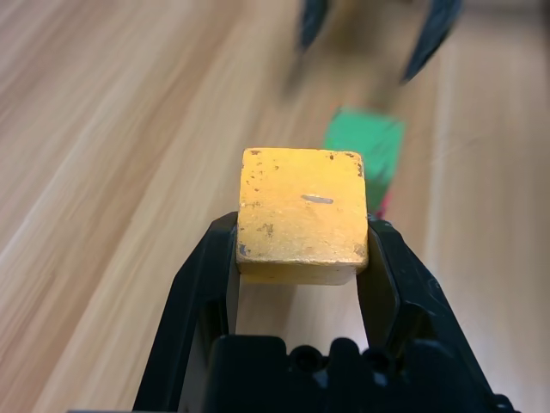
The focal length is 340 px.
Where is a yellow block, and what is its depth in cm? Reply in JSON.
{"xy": [302, 224], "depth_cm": 10.8}
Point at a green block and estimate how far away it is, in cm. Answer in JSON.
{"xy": [373, 135], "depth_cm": 18.4}
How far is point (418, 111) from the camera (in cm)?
28.8
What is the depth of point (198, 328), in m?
0.07
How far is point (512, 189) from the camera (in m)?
0.24
